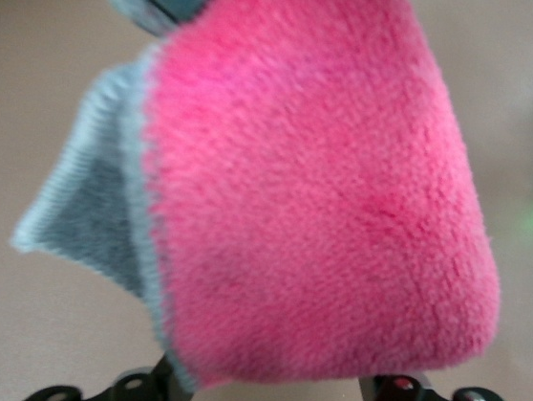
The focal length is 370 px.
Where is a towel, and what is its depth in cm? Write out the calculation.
Position in the image: (266, 177)
Opposite edges: (41, 192), (467, 160)
Span in the image = sqrt((467 - 41)^2 + (192 - 160)^2) = 427 px
True span ≈ 9.5 cm
Distance from the camera = focal length * true span / span in the image = 370 * 9.5 / 427 = 8.2 cm
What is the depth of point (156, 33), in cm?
7.6
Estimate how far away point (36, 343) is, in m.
0.297
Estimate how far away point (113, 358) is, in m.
0.312
